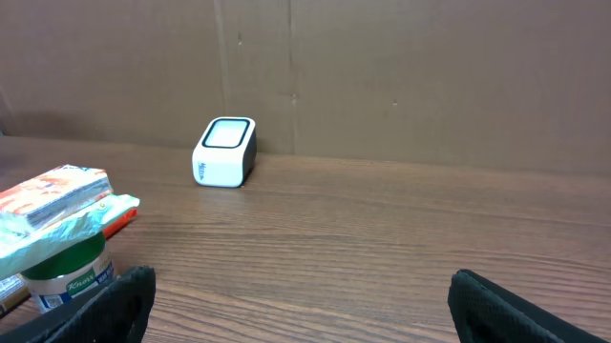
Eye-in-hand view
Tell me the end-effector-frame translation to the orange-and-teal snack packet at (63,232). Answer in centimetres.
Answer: 20.0 cm to the left, 8.2 cm down, 13.7 cm forward
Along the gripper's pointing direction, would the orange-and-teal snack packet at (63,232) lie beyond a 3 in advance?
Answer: yes
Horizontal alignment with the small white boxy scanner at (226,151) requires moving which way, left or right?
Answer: left
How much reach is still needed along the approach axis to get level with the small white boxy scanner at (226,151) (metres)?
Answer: 0.409 m
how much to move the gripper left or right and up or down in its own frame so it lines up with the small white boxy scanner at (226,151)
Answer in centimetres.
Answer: 12.9 cm to the left, 11.4 cm down
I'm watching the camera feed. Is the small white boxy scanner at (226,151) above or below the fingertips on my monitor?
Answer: above
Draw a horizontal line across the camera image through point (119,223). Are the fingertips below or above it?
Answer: below
